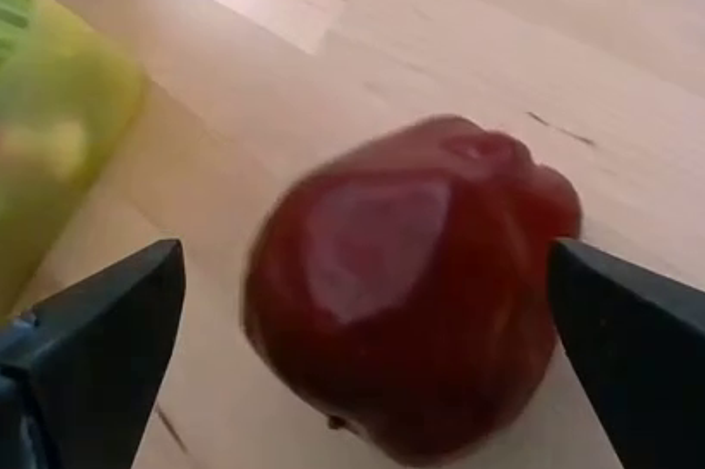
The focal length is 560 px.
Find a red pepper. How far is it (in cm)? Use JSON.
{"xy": [399, 325], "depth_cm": 10.9}
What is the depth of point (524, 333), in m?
0.117
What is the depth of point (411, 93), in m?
0.196
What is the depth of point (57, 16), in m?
0.209
